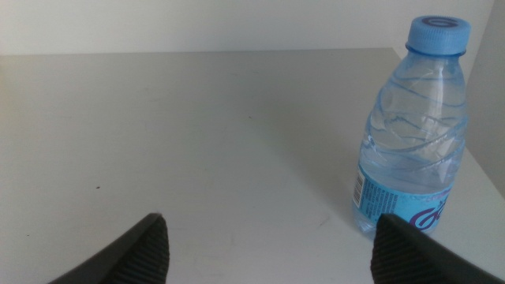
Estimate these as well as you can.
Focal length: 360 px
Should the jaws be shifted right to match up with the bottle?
yes
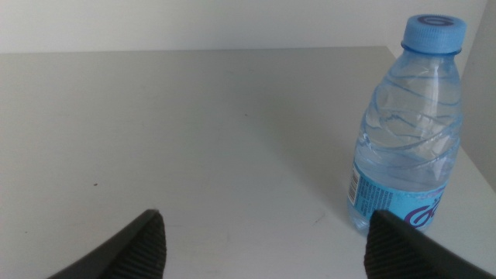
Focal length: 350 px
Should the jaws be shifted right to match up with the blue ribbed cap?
yes
